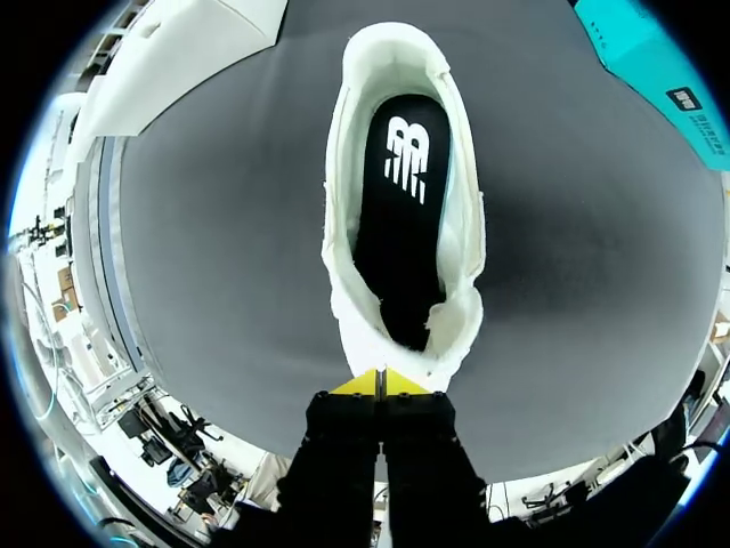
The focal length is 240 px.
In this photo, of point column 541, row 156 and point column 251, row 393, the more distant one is point column 251, row 393.
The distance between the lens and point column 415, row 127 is 0.135 m.
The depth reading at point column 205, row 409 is 0.382 m.
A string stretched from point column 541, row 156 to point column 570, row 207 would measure 0.054 m.
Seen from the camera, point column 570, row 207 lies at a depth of 0.165 m.
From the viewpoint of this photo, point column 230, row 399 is 0.330 m away.
